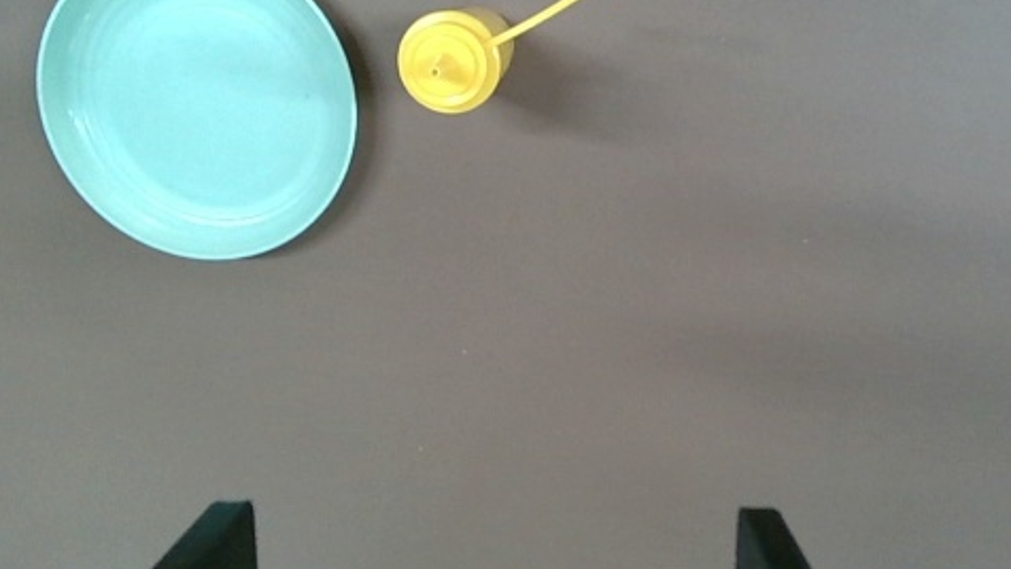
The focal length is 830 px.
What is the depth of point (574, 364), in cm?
57.4
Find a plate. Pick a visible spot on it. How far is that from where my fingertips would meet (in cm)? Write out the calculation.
Where the fingertips would meet: at (503, 525), depth ≈ 16.4 cm
Plate: at (196, 83), depth ≈ 52.1 cm
Forward = object depth - fingertip depth = 52.1 - 16.4 = 35.7 cm
Right of the fingertips ≈ -21.9 cm
Down from the fingertips ≈ -15.1 cm
Distance = √(forward² + right² + down²) = √(35.7² + (-21.9)² + (-15.1)²) = 44.5 cm
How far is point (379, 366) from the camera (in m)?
0.58
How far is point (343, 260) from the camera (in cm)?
55.8
